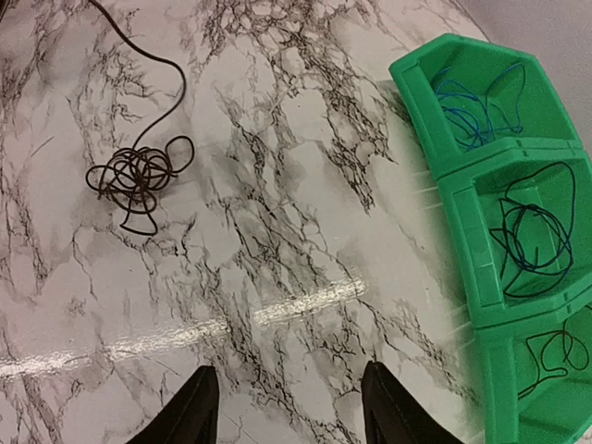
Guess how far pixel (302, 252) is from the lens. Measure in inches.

9.1 in

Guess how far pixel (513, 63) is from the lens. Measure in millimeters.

253 mm

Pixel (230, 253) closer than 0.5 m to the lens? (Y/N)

Y

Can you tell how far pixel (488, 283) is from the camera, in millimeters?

201 mm

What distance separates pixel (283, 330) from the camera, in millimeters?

213 mm

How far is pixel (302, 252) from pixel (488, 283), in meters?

0.142 m

